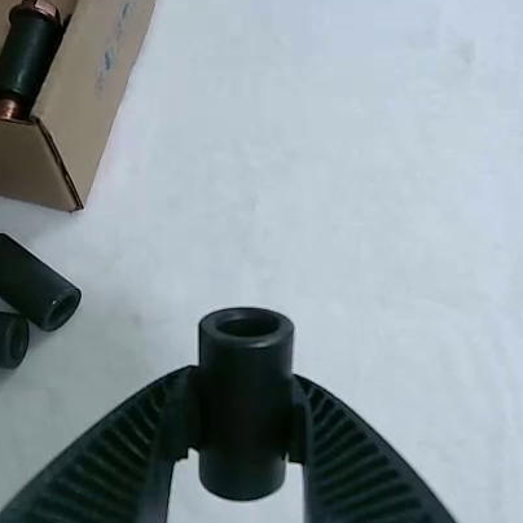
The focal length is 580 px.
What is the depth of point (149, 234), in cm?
21.6
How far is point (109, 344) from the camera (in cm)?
20.1
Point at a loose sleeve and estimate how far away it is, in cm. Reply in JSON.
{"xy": [22, 277], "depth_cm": 19.1}
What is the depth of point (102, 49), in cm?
20.2
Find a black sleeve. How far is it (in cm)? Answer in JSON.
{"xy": [244, 344], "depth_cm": 11.6}
